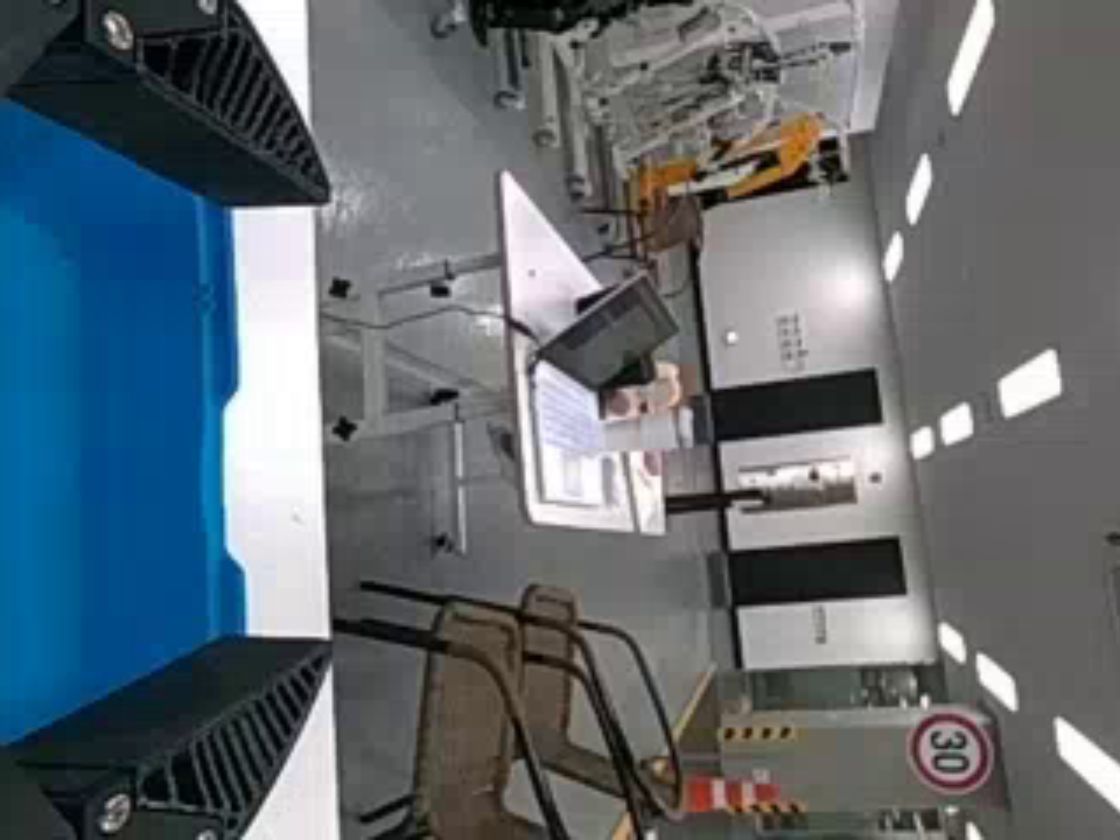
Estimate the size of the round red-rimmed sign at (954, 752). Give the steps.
Physical size ≈ 44.6 cm
Edges: (911, 752), (992, 752)
Size in the image = 992 − 911 = 81 px
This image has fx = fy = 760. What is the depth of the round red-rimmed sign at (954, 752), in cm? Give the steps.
Distance from the camera = focal length × physical size ÷ size in the image = 760 × 44.6 ÷ 81 = 418.5 cm
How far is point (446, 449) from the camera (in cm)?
256.7
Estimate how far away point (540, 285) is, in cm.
139.7
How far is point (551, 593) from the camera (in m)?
2.031
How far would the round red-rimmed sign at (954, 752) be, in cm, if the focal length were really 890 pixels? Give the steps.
Distance from the camera = focal length × physical size ÷ size in the image = 890 × 44.6 ÷ 81 = 490.0 cm
